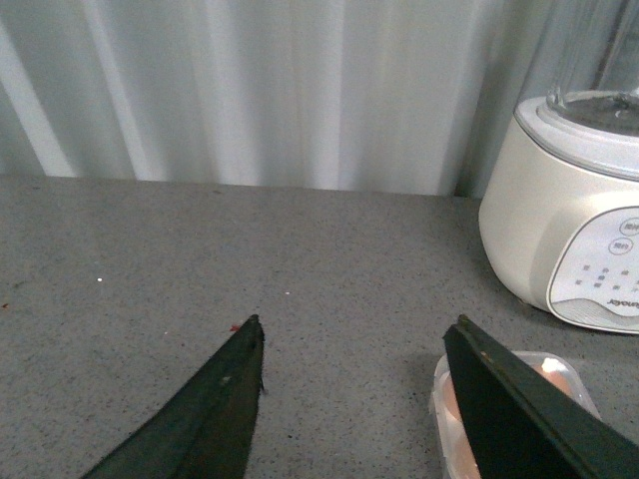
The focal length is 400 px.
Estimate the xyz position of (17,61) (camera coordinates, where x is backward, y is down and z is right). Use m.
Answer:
(-0.554, -0.258, -0.422)

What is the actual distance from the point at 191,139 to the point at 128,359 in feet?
1.202

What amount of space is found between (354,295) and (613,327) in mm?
246

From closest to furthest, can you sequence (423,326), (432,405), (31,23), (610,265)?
(432,405) → (610,265) → (423,326) → (31,23)

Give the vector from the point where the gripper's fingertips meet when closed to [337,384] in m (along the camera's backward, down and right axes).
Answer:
(-0.239, 0.098, 0.008)

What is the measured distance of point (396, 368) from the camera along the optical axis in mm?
355

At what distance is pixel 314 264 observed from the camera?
1.586 ft

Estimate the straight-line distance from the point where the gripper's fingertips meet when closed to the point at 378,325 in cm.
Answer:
30.7

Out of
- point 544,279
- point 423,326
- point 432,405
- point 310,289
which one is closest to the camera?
point 432,405

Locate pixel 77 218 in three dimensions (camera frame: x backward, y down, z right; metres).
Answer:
(-0.566, -0.039, -0.345)

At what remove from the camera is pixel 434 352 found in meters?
0.371

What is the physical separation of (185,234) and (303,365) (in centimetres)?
27.4

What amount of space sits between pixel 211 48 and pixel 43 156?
345mm

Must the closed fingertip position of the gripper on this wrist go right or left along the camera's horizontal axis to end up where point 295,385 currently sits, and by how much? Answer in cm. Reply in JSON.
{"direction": "left", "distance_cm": 2.9}

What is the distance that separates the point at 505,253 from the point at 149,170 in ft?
1.771

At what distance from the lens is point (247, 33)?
514mm

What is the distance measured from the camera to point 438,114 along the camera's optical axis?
54.8 cm

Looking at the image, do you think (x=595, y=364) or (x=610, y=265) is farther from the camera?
(x=595, y=364)

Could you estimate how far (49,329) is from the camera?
0.385 metres

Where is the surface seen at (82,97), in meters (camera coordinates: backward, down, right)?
(-0.586, -0.220, -0.351)

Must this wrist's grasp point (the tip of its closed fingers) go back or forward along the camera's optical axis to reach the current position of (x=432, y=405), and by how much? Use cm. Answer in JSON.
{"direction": "forward", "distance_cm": 19.2}

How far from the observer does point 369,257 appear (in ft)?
1.634

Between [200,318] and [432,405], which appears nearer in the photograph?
[432,405]

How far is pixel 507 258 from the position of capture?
39.6 cm

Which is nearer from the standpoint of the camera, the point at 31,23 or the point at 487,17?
the point at 487,17

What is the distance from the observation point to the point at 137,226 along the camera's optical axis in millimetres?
551

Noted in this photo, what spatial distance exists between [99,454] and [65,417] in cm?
4.9
